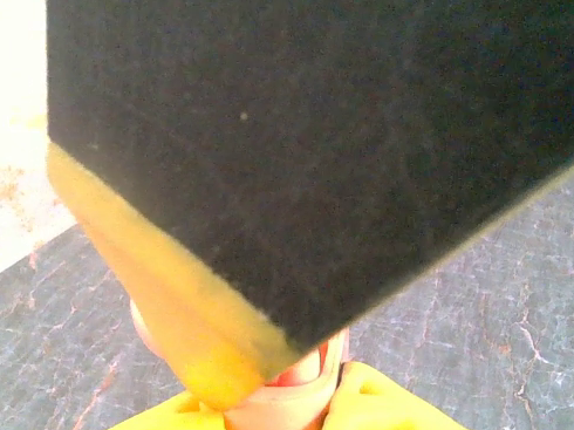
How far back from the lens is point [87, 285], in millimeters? Approx. 538 millimeters.
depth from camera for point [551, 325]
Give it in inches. Approx. 17.4 inches.
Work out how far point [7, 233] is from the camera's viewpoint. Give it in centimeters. Approx. 57.6 centimeters.
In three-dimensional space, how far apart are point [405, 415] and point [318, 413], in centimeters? Approx. 1.4 centimeters.
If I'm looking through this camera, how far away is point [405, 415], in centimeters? Approx. 7.0 centimeters.
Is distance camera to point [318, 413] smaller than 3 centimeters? Nope.
